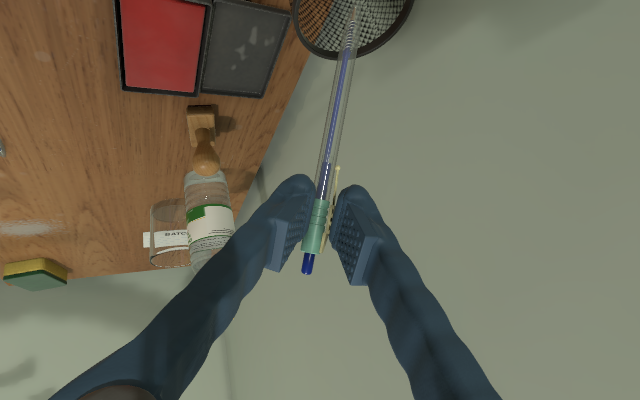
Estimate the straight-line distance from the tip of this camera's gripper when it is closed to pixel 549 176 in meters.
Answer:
0.115

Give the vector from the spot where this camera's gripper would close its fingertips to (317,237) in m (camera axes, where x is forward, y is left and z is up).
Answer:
(-0.003, 0.003, -0.014)

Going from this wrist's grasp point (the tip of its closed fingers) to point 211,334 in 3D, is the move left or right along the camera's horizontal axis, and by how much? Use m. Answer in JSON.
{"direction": "left", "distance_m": 0.032}

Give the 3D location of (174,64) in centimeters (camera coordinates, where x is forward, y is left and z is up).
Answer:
(33.4, 13.7, 12.7)

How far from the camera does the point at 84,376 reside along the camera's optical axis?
0.230ft

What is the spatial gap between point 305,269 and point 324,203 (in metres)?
0.034

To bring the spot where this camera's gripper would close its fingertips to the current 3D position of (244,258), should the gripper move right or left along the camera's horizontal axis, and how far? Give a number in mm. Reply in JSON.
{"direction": "left", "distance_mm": 26}

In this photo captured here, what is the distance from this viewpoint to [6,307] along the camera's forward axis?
0.795m

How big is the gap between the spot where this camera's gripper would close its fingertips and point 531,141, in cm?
11.5

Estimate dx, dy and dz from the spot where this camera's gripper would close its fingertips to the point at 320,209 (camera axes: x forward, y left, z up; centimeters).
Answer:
(-0.2, 0.1, -0.1)

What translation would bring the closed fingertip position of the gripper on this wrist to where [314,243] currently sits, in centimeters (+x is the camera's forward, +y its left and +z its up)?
(-0.3, 0.4, -1.7)

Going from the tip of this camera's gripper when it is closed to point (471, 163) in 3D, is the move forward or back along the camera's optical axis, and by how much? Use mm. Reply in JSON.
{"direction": "forward", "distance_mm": 44}

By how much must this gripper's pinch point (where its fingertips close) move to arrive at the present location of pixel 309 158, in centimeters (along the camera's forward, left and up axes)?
(25.4, 1.4, 5.5)

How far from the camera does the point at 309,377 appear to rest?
0.452 m

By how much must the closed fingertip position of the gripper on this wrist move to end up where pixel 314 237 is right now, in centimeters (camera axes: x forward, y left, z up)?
(-0.3, 0.4, -1.4)

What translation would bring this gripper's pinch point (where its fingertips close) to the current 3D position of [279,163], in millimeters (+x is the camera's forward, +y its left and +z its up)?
(348, 61, 58)

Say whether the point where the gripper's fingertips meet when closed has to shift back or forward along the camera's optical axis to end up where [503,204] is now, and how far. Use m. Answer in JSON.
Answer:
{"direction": "forward", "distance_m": 0.025}

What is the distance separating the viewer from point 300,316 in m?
0.472
